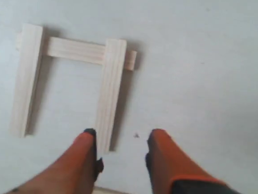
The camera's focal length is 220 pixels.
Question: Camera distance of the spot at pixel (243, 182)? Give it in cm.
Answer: about 21.1 cm

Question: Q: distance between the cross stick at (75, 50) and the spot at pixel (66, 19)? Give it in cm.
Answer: about 2.8 cm

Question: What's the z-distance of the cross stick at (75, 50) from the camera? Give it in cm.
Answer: about 18.9 cm

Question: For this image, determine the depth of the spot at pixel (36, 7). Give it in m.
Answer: about 0.188 m

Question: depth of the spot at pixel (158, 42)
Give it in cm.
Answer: about 18.8 cm

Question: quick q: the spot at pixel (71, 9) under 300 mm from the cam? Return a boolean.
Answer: true

